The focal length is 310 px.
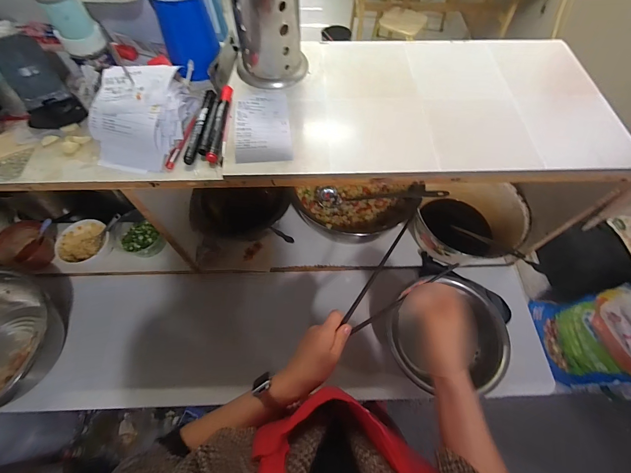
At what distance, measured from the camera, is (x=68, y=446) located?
108.0 centimetres

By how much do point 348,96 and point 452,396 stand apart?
46.7 centimetres

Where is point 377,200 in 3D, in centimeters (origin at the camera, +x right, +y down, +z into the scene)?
(14.4, -8.4, 72.2)

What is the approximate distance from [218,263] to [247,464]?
474 millimetres

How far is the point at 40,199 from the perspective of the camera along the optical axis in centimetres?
70.8

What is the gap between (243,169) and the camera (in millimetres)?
431

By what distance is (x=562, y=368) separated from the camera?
141.1 cm

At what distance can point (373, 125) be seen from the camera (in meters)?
0.47

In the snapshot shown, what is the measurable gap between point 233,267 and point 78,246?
13.98 inches

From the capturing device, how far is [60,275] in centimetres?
67.1

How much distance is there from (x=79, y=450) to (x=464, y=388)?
4.556 feet

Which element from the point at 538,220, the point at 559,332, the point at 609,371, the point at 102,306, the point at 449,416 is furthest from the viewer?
the point at 559,332

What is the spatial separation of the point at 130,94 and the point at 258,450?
45.6cm

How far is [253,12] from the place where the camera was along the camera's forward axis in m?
0.43

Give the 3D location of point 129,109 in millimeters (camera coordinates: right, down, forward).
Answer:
(-251, -172, 418)

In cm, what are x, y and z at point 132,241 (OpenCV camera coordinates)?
(-41.8, 1.1, 70.7)

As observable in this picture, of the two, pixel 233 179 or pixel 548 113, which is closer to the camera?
pixel 233 179

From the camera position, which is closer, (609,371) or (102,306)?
(102,306)

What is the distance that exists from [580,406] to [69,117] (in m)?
2.30

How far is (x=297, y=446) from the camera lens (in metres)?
0.31

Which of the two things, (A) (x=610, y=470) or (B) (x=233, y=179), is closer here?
(B) (x=233, y=179)

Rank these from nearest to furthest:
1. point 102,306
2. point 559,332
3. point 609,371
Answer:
1. point 102,306
2. point 609,371
3. point 559,332

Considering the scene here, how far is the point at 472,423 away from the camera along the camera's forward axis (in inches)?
15.40
